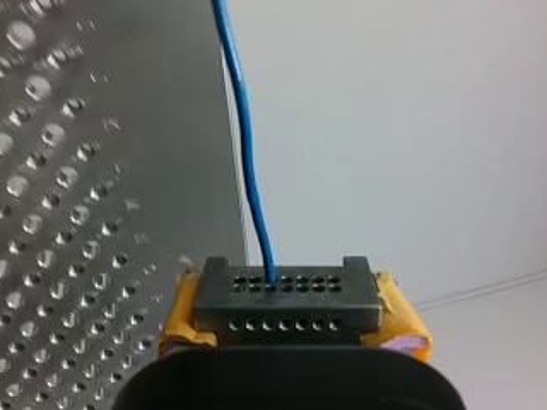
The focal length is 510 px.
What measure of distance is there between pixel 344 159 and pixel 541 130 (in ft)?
1.585

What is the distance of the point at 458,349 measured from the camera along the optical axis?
4.091ft

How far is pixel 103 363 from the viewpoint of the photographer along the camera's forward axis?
0.283 meters

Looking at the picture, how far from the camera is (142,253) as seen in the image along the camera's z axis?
253mm

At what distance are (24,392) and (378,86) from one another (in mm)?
882

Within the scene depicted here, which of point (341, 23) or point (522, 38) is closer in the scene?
point (341, 23)

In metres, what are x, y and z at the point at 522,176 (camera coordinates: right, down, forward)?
(0.602, -0.068, 1.248)

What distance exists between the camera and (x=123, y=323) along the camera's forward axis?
10.73 inches

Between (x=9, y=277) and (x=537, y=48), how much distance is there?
3.710 feet

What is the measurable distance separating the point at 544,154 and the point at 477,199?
184 millimetres

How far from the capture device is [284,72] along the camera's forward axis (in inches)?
37.45

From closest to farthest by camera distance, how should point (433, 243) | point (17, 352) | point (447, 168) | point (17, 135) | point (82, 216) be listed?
1. point (17, 135)
2. point (82, 216)
3. point (17, 352)
4. point (447, 168)
5. point (433, 243)

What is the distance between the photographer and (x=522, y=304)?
135.4 cm

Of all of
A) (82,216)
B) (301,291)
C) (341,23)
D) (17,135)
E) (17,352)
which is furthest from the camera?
(341,23)

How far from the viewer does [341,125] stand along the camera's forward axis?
1.043 m

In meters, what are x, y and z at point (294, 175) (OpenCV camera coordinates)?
(0.045, -0.062, 1.072)

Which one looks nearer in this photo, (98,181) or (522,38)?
(98,181)

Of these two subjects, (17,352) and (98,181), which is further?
(17,352)

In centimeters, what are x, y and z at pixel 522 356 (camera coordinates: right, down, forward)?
(58.9, 35.9, 121.1)

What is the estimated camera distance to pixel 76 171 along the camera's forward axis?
0.730ft

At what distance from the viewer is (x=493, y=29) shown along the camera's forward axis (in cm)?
102.7

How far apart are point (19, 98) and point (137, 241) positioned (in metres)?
0.082

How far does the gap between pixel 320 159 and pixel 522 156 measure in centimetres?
50.8
